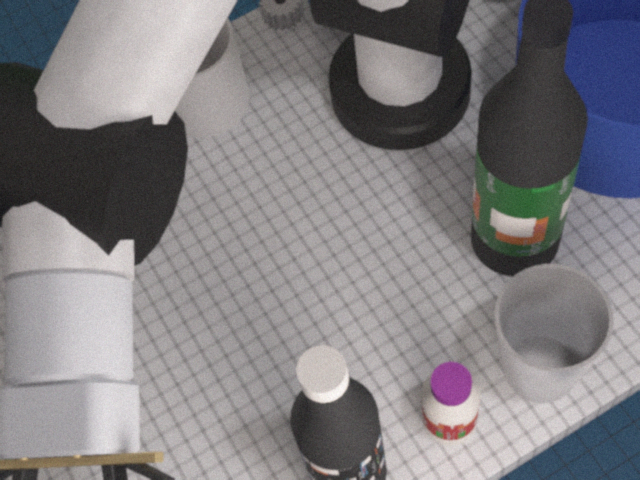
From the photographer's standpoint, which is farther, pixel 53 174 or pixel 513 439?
pixel 513 439

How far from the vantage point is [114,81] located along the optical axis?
58.4 cm

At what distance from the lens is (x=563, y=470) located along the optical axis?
1.678 m

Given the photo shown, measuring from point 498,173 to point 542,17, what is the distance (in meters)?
0.147

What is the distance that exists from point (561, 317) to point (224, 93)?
0.353m

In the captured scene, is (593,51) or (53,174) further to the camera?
(593,51)

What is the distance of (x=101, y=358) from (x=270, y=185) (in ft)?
1.309

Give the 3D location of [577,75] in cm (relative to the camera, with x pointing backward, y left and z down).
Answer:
(-98.5, -23.7, -15.1)

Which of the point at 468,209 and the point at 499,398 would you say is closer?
the point at 499,398

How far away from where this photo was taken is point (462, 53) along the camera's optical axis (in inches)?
38.23

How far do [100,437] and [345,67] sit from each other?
1.629 ft

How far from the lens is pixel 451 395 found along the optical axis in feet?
2.521

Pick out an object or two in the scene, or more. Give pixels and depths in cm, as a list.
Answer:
- cup [550, 330]: 86.3 cm

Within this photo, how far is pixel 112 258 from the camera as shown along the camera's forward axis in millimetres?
609

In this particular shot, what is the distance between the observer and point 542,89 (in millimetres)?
700

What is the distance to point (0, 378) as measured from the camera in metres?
0.906

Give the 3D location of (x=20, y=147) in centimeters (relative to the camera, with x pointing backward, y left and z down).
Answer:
(-59.8, 16.7, -5.2)

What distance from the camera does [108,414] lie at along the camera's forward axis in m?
0.586
